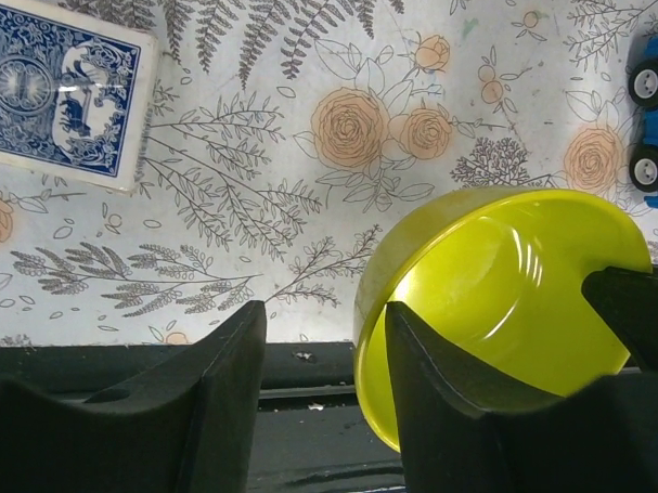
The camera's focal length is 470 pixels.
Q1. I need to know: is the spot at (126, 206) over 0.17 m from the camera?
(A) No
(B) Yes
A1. (B) Yes

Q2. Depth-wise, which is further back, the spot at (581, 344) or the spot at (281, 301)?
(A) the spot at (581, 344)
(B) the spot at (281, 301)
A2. (B) the spot at (281, 301)

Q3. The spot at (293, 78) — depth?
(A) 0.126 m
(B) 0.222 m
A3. (B) 0.222 m

